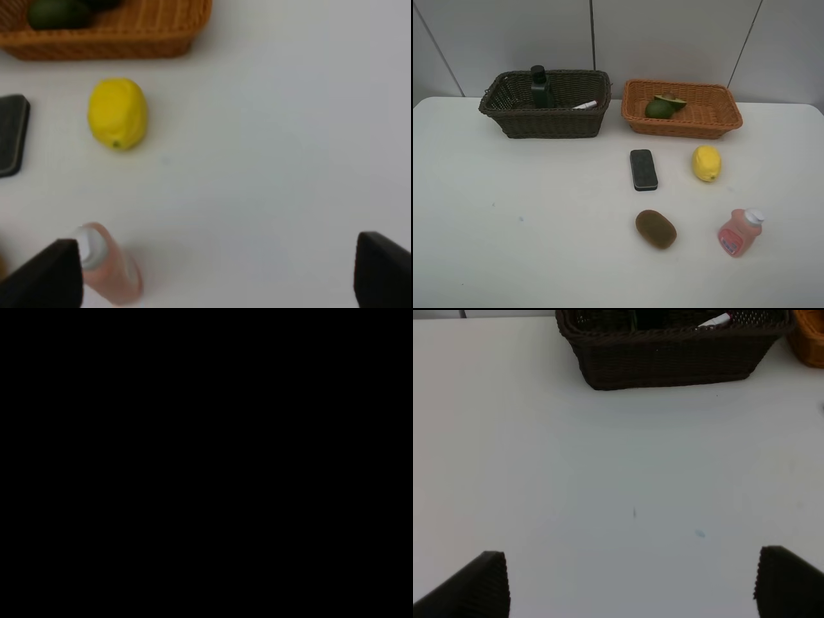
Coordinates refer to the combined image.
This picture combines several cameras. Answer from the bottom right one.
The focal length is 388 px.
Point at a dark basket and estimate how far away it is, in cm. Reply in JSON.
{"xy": [669, 361], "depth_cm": 49.7}
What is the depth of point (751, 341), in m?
0.485
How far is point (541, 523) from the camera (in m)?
0.418
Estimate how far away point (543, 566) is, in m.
0.391
